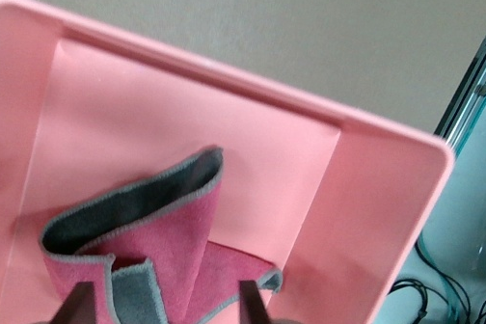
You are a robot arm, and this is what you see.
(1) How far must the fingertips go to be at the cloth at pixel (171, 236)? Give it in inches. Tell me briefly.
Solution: Around 4.3 inches to the cloth.
